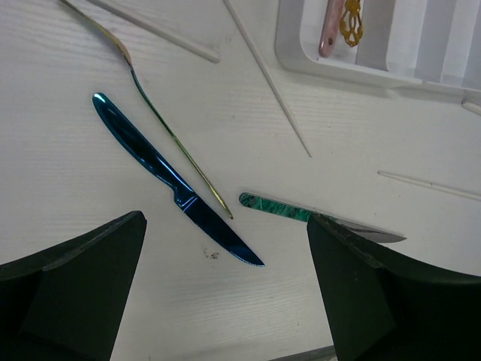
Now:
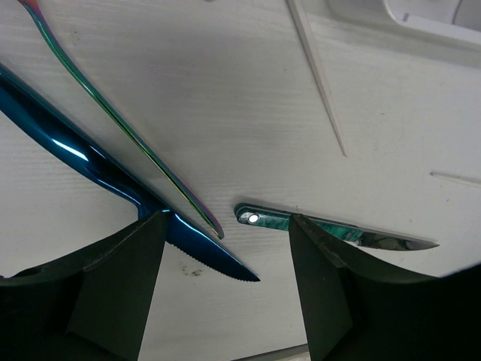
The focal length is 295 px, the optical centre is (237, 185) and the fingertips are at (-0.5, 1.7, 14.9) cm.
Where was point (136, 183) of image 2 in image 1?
[174, 172]
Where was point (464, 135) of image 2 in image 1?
[393, 143]
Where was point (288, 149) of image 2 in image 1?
[271, 151]
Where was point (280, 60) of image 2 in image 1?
[258, 94]
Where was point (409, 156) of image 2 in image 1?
[357, 158]
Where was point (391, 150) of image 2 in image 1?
[343, 153]
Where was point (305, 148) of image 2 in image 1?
[283, 151]
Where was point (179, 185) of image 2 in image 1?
[203, 176]
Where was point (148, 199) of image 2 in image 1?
[181, 186]
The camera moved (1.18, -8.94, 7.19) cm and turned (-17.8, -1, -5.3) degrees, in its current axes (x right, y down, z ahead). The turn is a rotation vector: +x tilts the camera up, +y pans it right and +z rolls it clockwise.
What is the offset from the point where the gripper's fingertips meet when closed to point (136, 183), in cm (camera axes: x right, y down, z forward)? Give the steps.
Match in image 1: (174, 172)
Lens distortion: small
With the camera's turn undone = (174, 172) rotated by (17.8, 1, 5.3) degrees = (181, 70)
Disparity in y = 70 - 183 = -113 px
Pixels from centre = 70 - 185 = -115 px
Depth = (focal length * move down - pixels from centre * move ahead) / disparity = (295 * (-8.94) - (-115) * 7.19) / (-113) = (-2637.3 - (-826.85)) / (-113) = -1810.45 / (-113) = 16.0 cm
Right of the camera = (x - centre x) * depth / focal length = (136 - 237) * 16.0 / 295 = -5.5 cm
Down from the camera = (y - centre y) * depth / focal length = (183 - 185) * 16.0 / 295 = -0.1 cm
From the fingertips = (right, down, depth) - fingertips = (-5.5, -0.1, 16.0) - (-0.5, 1.7, 14.9) = (-5.0, -1.8, 1.1) cm
Between the fingers? no
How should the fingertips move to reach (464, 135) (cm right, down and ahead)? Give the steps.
Match in image 1: (393, 143)
Lens distortion: small
With the camera's turn undone = (393, 143) rotated by (17.8, 1, 5.3) degrees = (423, 58)
Disparity in y = 58 - 135 = -77 px
Pixels from centre = 58 - 185 = -127 px
Depth = (focal length * move down - pixels from centre * move ahead) / disparity = (295 * (-8.94) - (-127) * 7.19) / (-77) = (-2637.3 - (-913.13)) / (-77) = -1724.17 / (-77) = 22.4 cm
Right of the camera: about 17.5 cm
Down from the camera: about -3.8 cm
From the fingertips = (right, down, depth) - fingertips = (17.5, -3.8, 22.4) - (-0.5, 1.7, 14.9) = (18.0, -5.5, 7.5) cm
Between the fingers? no
